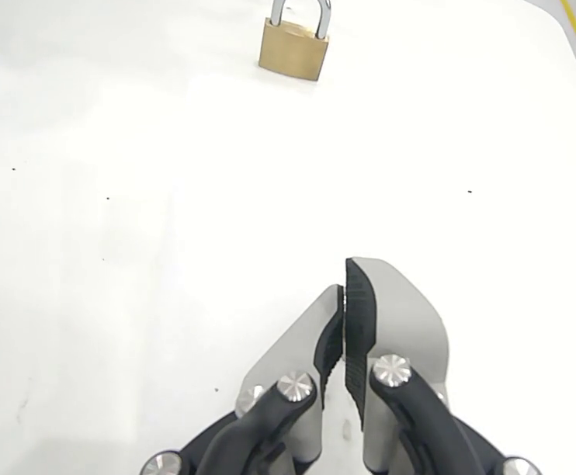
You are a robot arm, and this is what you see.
Question: Say the depth of the squat brass padlock seen at (295, 39). Round it.
Answer: 11 inches

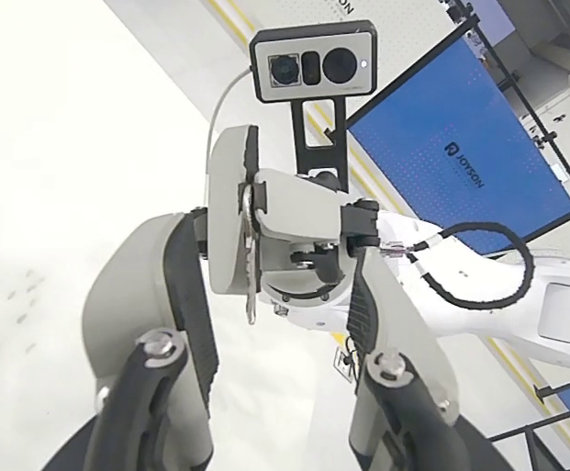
Question: Say the depth of point (145, 3). Round it.
Answer: 87 inches

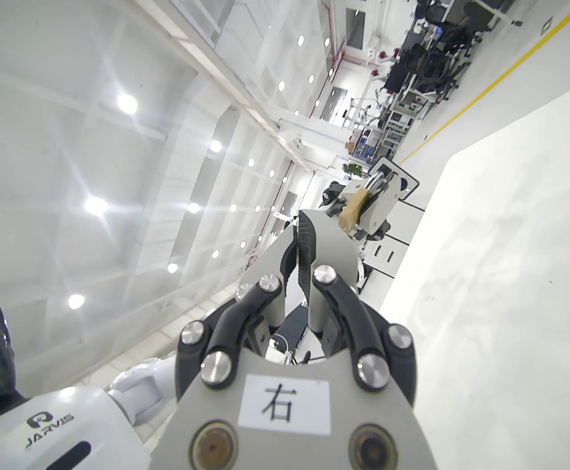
Question: Say the depth of the padlock seen at (352, 209). Round it.
Answer: 7 inches

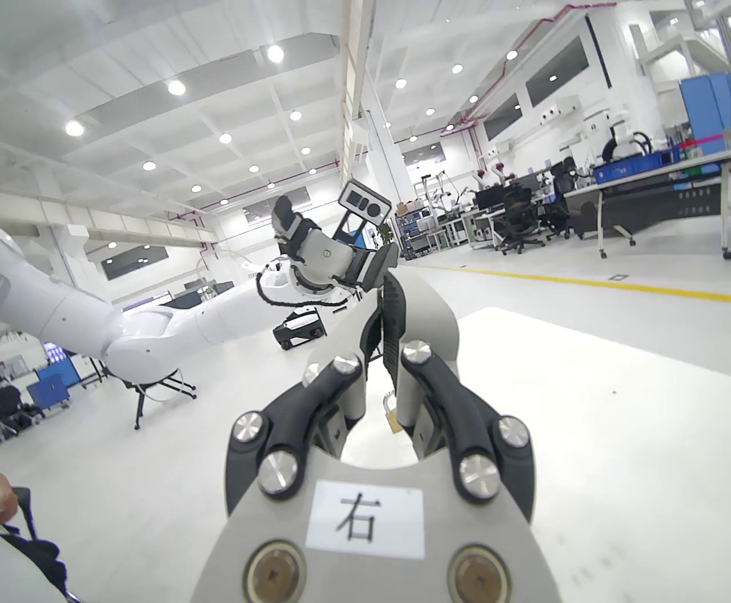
Question: Say the depth of point (195, 160). Round it.
Answer: 191 inches

